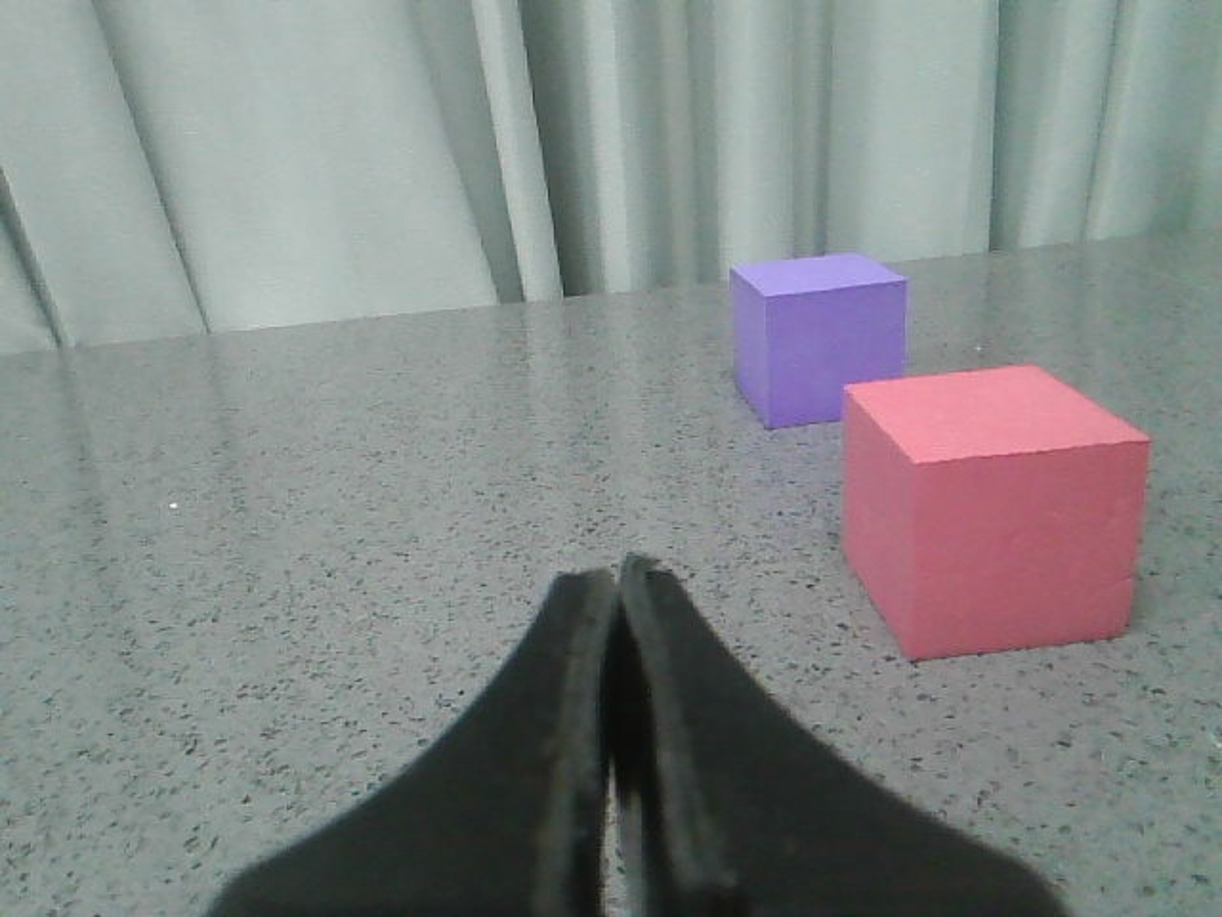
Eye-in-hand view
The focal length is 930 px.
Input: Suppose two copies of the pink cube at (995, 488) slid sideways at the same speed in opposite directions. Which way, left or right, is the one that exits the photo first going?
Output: right
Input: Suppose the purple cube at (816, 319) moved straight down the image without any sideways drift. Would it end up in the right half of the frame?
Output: yes
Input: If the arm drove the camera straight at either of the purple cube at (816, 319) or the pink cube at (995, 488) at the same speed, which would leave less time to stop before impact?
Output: the pink cube
